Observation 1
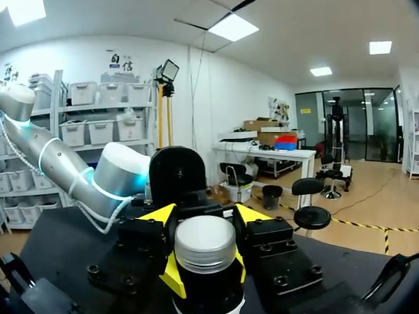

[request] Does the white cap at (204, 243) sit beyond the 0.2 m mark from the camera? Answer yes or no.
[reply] No
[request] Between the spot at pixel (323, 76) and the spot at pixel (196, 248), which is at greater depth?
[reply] The spot at pixel (323, 76)
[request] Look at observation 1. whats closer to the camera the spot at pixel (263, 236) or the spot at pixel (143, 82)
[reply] The spot at pixel (263, 236)
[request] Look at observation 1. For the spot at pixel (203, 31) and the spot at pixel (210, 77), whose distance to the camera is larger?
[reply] The spot at pixel (210, 77)
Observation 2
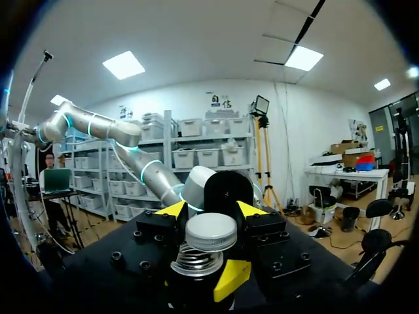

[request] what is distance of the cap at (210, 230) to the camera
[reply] 0.09 m
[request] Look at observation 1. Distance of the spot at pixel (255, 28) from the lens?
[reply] 1.61 m
